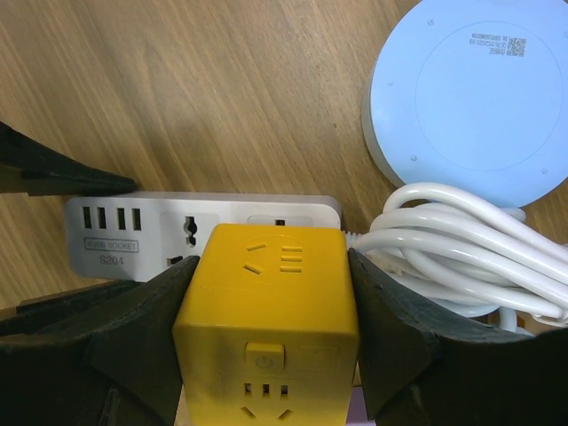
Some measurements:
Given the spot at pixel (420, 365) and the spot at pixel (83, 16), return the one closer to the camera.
The spot at pixel (420, 365)
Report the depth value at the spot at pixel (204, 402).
12.8 cm
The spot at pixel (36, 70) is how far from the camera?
21.8 cm
